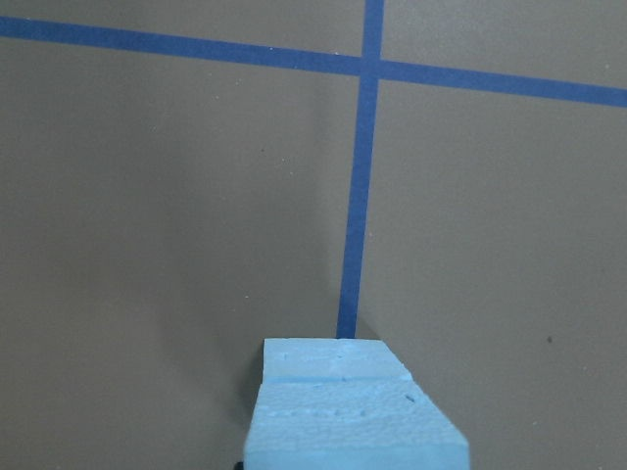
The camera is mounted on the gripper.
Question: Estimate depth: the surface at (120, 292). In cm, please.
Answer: 23.0 cm

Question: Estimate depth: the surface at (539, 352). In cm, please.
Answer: 25.0 cm

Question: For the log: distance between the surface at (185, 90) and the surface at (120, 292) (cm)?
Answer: 10.7 cm

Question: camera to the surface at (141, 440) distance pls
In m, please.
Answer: 0.233 m

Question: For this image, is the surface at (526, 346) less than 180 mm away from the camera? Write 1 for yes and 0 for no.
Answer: 0

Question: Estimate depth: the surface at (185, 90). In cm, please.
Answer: 23.0 cm

